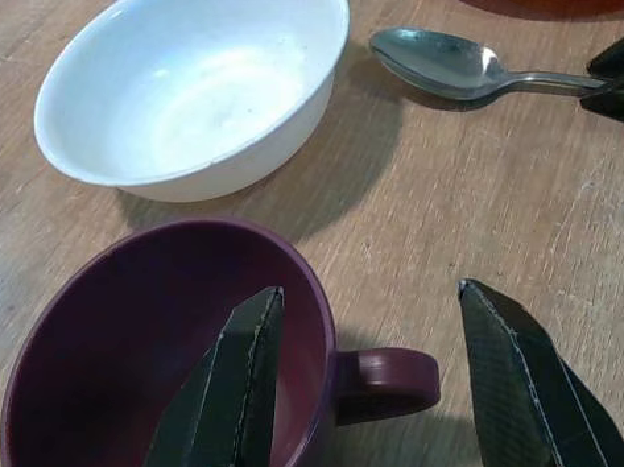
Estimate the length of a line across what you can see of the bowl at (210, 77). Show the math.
Real size: about 14.4 cm
Opposite edges: (48, 159), (347, 9)
Size in pixels = sqrt((347 - 48)^2 + (159 - 9)^2) = 335 px
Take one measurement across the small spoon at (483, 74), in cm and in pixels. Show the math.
Real size: about 2.6 cm
Opposite edges: (475, 102), (491, 51)
Size in pixels = sqrt((491 - 475)^2 + (102 - 51)^2) = 53 px
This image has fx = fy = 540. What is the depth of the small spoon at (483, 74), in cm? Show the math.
Distance = focal length * real size / size in pixels = 540 * 2.6 / 53 = 26.5 cm
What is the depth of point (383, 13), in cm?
30.0
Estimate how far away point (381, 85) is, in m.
0.268
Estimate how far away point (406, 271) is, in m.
0.207
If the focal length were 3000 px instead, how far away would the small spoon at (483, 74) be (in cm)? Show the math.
Distance = focal length * real size / size in pixels = 3000 * 2.6 / 53 = 147.2 cm
